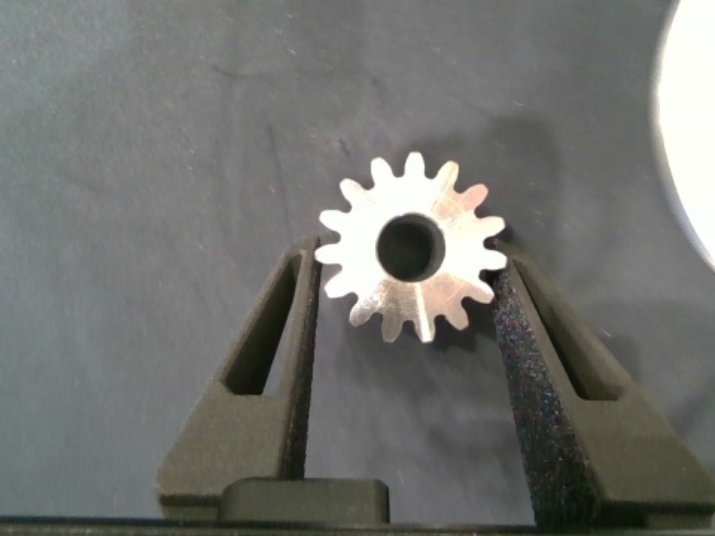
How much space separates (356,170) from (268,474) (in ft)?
0.295

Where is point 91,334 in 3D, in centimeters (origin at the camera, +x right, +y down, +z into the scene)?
(-8.3, 2.1, 15.2)

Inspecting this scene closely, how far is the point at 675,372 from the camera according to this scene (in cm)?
13.4

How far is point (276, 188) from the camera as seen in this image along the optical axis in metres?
0.139

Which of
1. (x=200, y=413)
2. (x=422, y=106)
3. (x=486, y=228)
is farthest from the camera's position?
(x=422, y=106)

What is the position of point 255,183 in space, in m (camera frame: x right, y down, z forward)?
(-0.029, -0.024, 0.139)

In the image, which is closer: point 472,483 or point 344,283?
point 344,283

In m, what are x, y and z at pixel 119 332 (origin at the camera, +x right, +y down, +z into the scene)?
(-0.074, 0.020, 0.151)

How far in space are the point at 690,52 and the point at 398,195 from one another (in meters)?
0.081

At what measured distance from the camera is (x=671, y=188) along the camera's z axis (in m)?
0.126

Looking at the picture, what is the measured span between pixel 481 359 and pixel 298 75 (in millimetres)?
95

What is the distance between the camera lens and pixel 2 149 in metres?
0.147

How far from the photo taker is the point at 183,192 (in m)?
0.142

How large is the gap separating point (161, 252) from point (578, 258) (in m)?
0.120

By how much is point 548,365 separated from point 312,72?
0.098m

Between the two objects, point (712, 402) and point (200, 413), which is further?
point (712, 402)

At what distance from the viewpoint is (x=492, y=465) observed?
0.144 m

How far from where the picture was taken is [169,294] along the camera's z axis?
0.147 metres

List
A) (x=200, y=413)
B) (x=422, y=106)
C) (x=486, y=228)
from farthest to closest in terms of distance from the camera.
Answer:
(x=422, y=106), (x=486, y=228), (x=200, y=413)

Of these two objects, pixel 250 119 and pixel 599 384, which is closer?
pixel 599 384

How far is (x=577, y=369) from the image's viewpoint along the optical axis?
0.087 metres

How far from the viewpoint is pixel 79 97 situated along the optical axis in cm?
14.1

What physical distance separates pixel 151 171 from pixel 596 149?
125 millimetres
